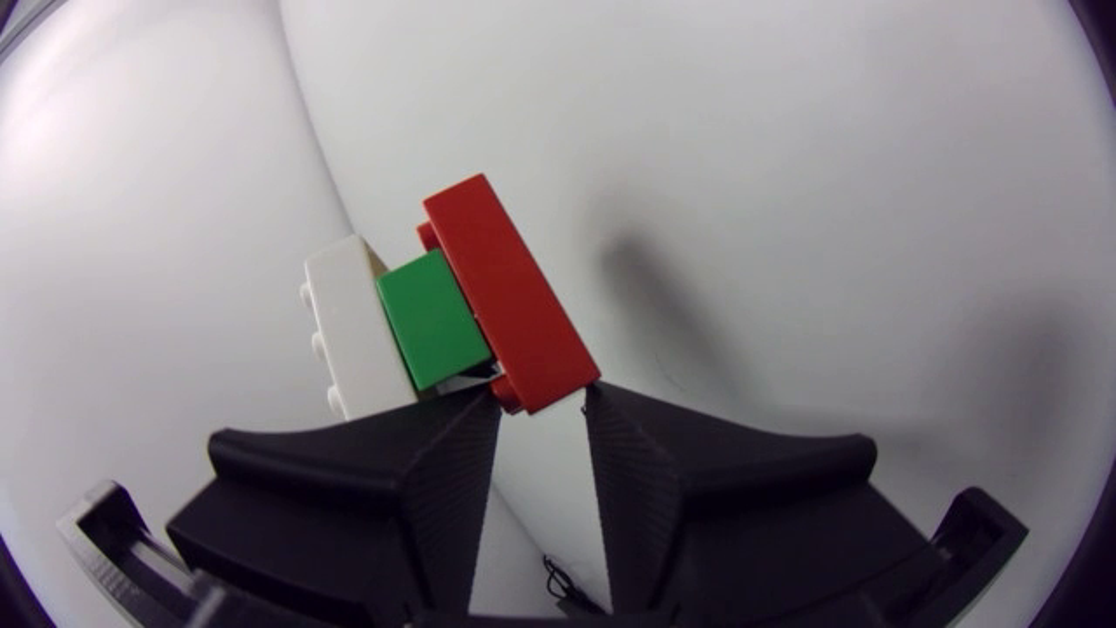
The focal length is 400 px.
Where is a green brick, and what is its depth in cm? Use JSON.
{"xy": [435, 320], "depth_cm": 9.7}
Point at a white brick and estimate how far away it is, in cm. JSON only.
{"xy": [354, 323], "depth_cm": 9.6}
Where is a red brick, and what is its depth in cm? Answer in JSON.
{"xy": [508, 297], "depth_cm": 9.9}
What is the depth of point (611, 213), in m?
0.13
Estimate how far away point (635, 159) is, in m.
0.12
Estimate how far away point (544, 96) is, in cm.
13.2
